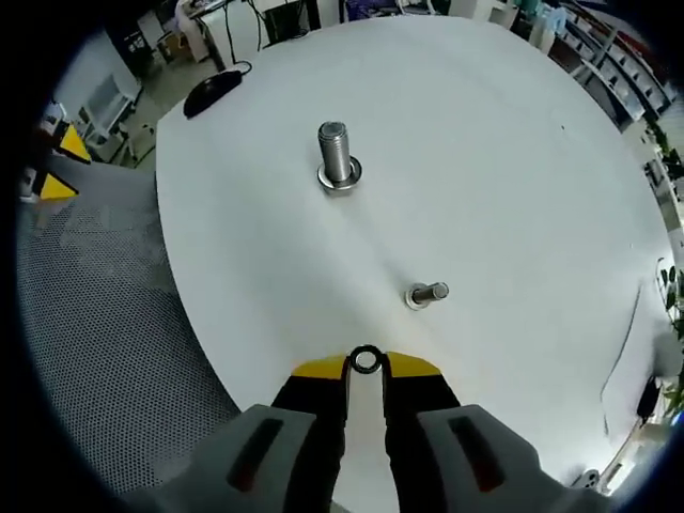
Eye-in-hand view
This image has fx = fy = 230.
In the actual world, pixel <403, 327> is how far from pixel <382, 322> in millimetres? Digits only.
17
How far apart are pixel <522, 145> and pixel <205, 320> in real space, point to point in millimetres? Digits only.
403
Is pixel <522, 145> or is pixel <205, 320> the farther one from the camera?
pixel <522, 145>
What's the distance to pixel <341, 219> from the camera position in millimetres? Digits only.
184
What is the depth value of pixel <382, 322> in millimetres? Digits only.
164
